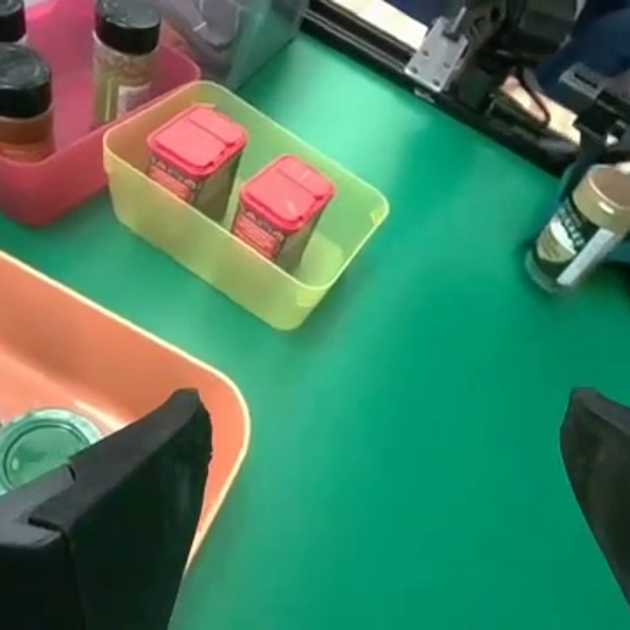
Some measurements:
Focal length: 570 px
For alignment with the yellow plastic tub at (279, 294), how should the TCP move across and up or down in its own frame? 48 mm to the left; 63 mm down
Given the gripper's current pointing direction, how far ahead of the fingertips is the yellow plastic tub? 279 mm
